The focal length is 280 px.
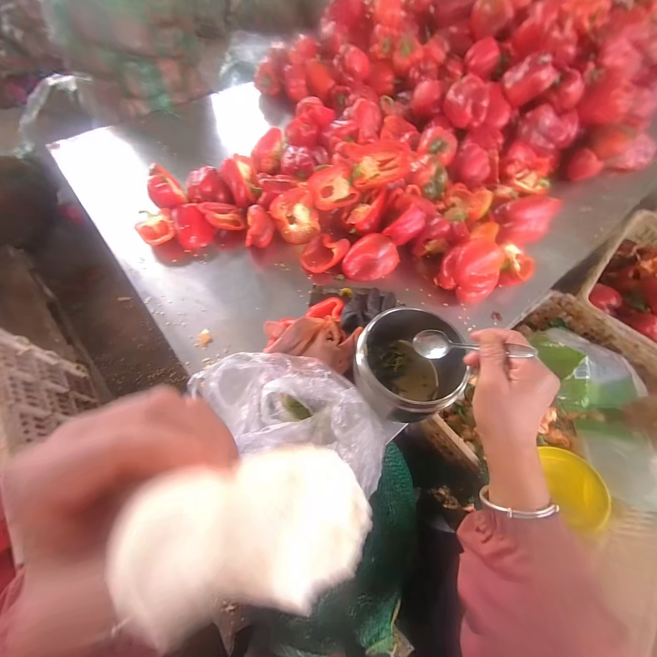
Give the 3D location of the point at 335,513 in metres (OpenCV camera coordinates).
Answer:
(0.003, 0.083, 0.127)

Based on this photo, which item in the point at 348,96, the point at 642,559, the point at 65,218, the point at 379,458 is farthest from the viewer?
the point at 65,218

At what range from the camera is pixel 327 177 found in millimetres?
615

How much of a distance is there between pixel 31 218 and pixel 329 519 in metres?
1.461

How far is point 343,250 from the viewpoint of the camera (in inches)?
23.33

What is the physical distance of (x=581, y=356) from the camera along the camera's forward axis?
1.719 feet

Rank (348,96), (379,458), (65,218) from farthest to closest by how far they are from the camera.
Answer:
1. (65,218)
2. (348,96)
3. (379,458)

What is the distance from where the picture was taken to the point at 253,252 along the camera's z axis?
629mm

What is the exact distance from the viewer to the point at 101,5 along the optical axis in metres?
0.724

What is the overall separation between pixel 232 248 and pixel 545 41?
926 mm

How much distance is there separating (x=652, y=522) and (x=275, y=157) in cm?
108.2

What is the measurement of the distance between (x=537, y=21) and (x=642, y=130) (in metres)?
0.402

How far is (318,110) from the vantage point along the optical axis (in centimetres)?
74.1

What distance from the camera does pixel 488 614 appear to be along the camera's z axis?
26.2 cm

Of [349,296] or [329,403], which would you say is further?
[349,296]

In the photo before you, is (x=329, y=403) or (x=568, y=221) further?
(x=568, y=221)

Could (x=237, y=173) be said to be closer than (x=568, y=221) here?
Yes

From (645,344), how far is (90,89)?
1.662 m

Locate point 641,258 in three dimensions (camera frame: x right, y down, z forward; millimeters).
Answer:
(884, -199, 804)

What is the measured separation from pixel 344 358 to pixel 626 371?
0.593 metres

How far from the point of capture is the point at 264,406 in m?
0.397

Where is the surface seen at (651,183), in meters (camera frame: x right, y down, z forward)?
(0.918, -0.412, 0.808)

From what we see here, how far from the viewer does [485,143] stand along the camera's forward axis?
0.745 metres
